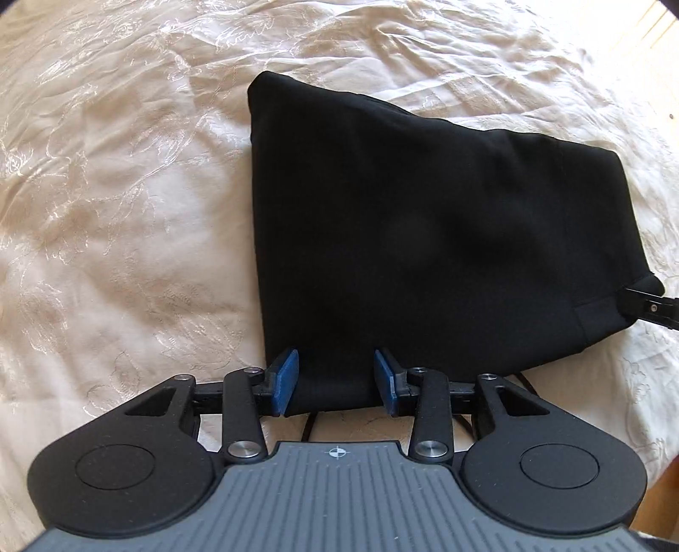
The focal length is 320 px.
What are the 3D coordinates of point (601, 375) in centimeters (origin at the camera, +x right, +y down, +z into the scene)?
(22.4, 7.7, 19.1)

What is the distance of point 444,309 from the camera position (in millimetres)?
167

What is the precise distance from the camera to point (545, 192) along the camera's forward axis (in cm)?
18.8

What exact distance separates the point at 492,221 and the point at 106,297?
252 mm

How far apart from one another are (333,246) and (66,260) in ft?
0.649

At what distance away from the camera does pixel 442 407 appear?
0.260 feet

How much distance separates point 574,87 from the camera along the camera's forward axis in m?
0.278

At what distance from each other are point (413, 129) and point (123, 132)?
222mm

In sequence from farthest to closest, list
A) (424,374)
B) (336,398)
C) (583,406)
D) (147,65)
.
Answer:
(147,65) > (583,406) > (336,398) > (424,374)

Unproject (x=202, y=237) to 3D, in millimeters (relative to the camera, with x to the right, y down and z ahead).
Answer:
(-85, -29, 185)

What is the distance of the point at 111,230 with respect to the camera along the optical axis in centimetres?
17.8

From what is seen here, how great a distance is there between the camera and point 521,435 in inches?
2.38

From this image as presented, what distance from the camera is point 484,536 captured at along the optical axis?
36mm

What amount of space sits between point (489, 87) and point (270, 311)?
297 millimetres

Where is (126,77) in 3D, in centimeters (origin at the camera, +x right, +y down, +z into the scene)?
(-19.9, -19.6, 20.1)

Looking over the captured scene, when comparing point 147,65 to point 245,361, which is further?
point 147,65

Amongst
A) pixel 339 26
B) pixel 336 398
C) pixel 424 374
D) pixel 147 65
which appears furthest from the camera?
pixel 339 26

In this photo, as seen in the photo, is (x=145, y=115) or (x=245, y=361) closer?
(x=245, y=361)

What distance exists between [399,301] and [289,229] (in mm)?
70

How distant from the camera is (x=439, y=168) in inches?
6.96

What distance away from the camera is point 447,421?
0.237ft

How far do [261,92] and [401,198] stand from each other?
0.386 feet
